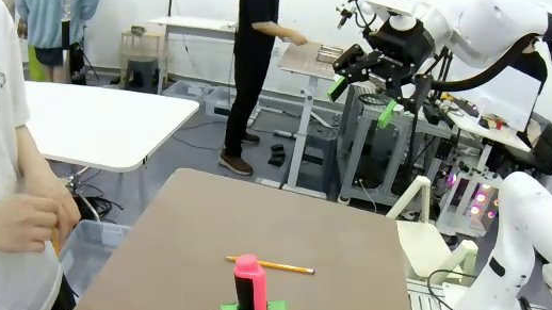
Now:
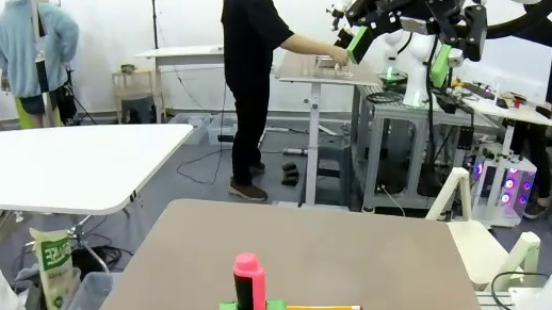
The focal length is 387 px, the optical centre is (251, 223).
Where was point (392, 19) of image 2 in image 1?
[364, 73]
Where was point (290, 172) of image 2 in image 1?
[277, 152]
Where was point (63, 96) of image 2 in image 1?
[75, 50]
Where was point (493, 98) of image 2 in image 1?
[477, 117]
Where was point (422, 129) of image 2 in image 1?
[404, 134]
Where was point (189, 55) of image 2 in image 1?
[199, 28]
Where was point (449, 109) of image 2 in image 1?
[433, 120]
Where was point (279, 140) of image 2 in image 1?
[272, 120]
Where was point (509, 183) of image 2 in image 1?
[481, 197]
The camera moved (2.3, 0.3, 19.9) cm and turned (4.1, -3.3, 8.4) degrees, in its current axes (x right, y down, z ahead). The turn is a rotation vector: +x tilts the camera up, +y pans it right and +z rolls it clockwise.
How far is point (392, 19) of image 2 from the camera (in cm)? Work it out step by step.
Same point in image 1: (364, 73)
Lens distortion: too large to triangulate
Depth ≈ 36.0 cm
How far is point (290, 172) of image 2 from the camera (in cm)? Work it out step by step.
Same point in image 1: (277, 152)
Lens distortion: small
Without the rotation = (277, 152) rotated by (-4.1, 3.3, -8.4) degrees = (290, 175)
Parallax in y = 175 - 172 = 3 px, too small to triangulate
Depth ≈ 308.2 cm
